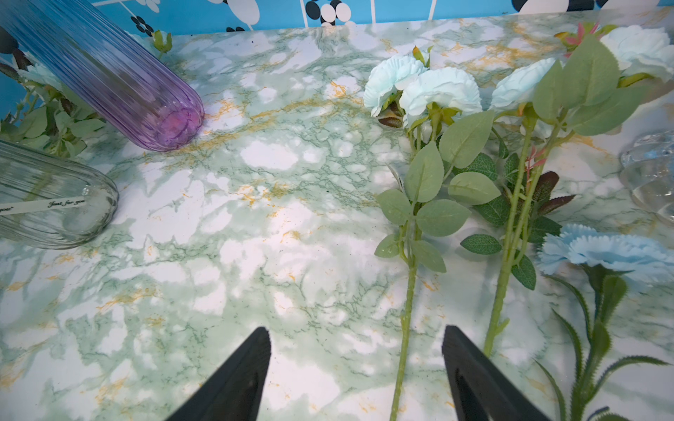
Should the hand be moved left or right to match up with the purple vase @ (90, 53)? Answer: left
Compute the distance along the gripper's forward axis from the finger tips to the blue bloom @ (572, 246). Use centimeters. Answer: 8 centimeters
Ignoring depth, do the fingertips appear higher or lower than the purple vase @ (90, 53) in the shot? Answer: lower
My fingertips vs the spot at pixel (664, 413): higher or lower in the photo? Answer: higher
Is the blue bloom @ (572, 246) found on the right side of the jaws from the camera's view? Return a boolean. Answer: true
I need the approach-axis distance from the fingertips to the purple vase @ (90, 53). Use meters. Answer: 0.22 meters
